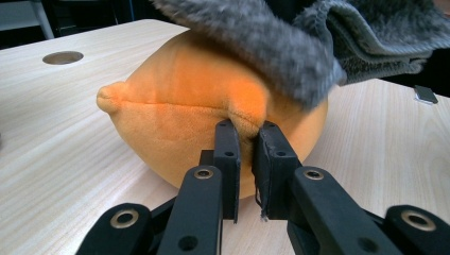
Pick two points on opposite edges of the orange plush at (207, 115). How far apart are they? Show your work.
True span ≈ 8.0 cm
Endpoints: (172, 184), (238, 58)
Span in pixels = √((238 - 172)² + (184 - 58)²) = 142 px
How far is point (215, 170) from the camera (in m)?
0.071
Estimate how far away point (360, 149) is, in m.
0.218
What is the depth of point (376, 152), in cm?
21.7
